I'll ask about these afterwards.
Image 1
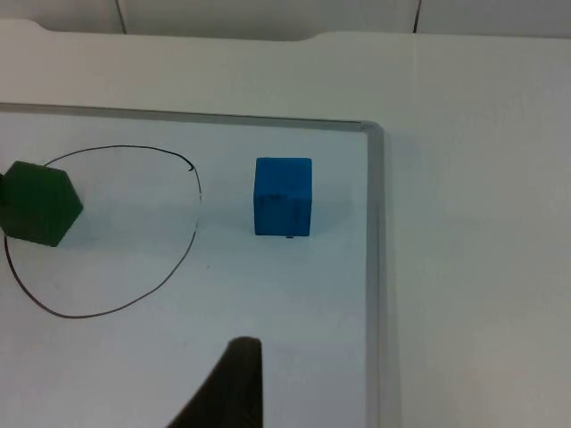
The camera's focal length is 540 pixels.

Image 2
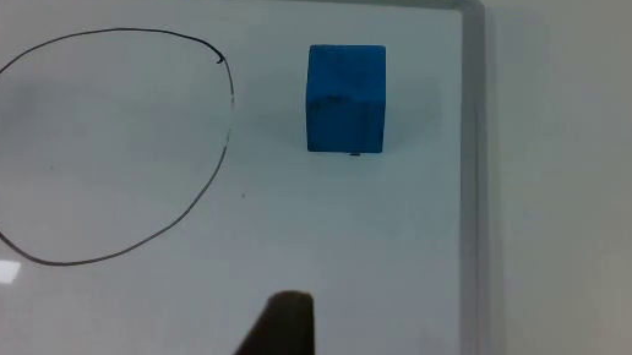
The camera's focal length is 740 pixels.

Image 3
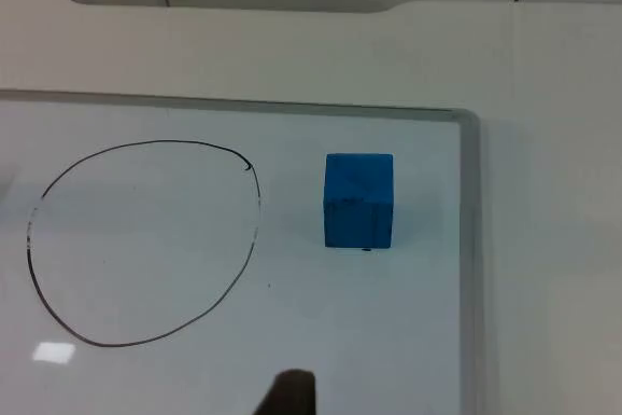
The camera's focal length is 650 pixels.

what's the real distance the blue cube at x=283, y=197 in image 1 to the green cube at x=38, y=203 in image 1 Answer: The distance separating the blue cube at x=283, y=197 in image 1 and the green cube at x=38, y=203 in image 1 is roughly 201 millimeters.
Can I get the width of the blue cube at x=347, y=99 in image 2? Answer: The true width of the blue cube at x=347, y=99 in image 2 is 48 millimeters.
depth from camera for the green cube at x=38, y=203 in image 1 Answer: From where the picture was taken, the green cube at x=38, y=203 in image 1 is about 451 millimeters away.
